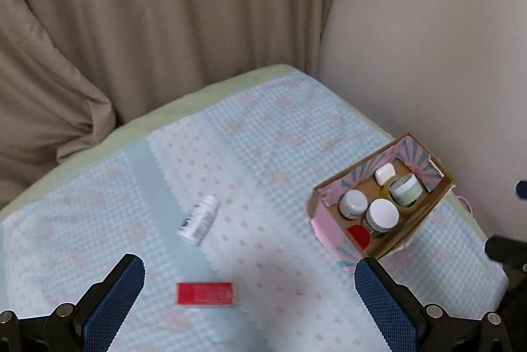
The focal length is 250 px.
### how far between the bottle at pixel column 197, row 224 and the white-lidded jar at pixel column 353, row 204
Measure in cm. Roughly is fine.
31 centimeters

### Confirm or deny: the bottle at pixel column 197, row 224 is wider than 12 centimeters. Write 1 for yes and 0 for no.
0

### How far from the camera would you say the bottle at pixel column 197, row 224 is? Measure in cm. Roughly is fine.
48 centimeters

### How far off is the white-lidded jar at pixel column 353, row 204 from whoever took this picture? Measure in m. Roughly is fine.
0.47 meters

